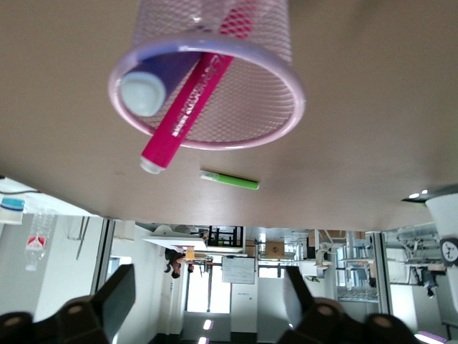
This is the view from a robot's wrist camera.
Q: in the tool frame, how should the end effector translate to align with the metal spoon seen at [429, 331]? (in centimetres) No metal spoon in view, so I can't say.
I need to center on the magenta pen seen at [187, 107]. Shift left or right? Left.
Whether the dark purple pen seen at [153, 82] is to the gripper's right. No.
